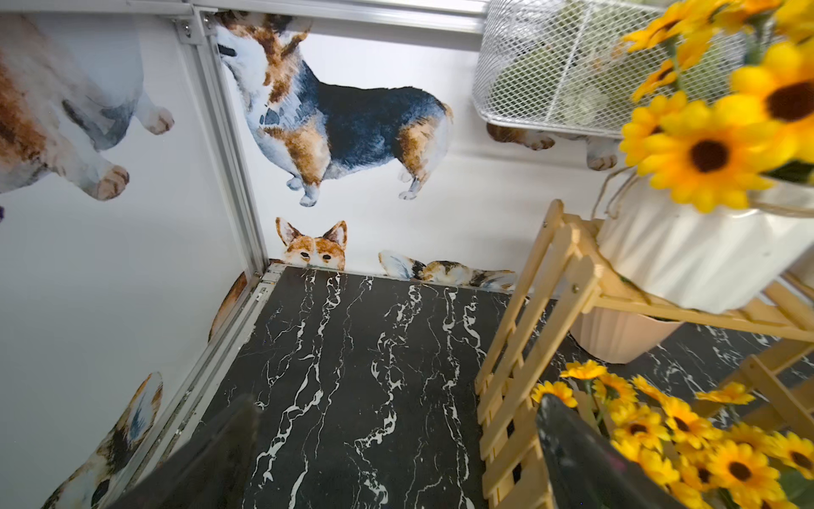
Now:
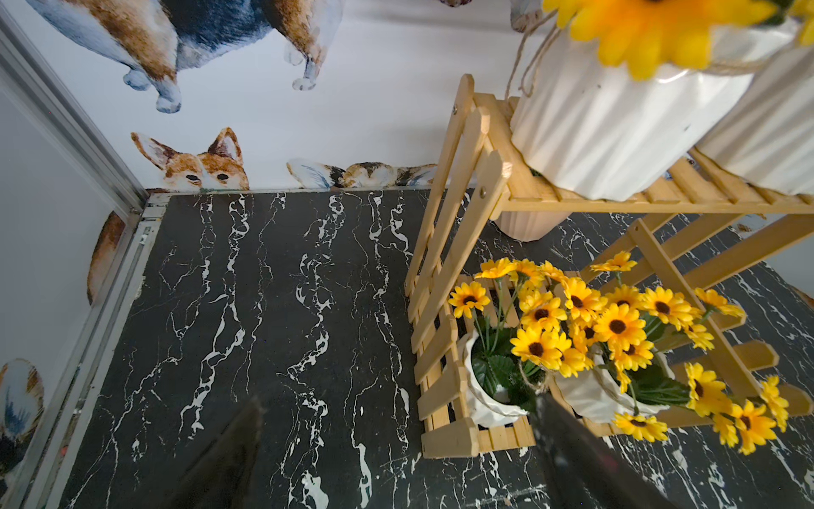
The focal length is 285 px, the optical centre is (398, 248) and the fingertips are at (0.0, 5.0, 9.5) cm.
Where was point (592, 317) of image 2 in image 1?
[702, 446]
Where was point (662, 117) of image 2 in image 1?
[741, 243]
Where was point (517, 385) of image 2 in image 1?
out of view
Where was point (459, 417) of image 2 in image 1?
out of view
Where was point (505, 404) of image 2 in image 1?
out of view
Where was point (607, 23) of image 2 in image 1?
[675, 181]
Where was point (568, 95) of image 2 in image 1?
[650, 220]
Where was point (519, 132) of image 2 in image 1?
[606, 244]
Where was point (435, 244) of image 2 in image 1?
[516, 340]
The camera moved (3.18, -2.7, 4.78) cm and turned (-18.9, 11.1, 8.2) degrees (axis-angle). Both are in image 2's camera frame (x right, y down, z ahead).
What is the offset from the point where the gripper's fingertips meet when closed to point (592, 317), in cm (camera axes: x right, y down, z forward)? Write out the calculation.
Match in image 1: (702, 446)
Lens distortion: small, but non-square pixels can throw off triangulation
Depth: about 25.1 cm
Right of the camera: about 17.1 cm
Down from the camera: about 5.7 cm
From the fingertips = (right, down, depth) - fingertips = (17.1, 5.7, 25.1) - (0.0, 5.0, 9.5) = (17.1, 0.7, 15.6) cm
Between the fingers? no
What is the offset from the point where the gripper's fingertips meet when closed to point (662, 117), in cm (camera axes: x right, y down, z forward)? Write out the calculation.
Match in image 1: (741, 243)
Lens distortion: small
Without the rotation = (741, 243) rotated by (18.9, -11.1, -8.2) degrees = (641, 113)
Disparity in x = 641 - 662 = -21 px
Pixels from centre = 641 - 398 = 243 px
Depth = (focal length * move right - pixels from centre * move ahead) / disparity = (285 * 3.18 - 243 * 4.78) / (-21) = (906.3 - 1161.54) / (-21) = -255.24 / (-21) = 12.2 cm
Right of the camera: about 11.4 cm
Down from the camera: about -5.2 cm
From the fingertips = (right, down, depth) - fingertips = (11.4, -5.2, 12.2) - (0.0, 5.0, 9.5) = (11.4, -10.2, 2.7) cm
Between the fingers? no
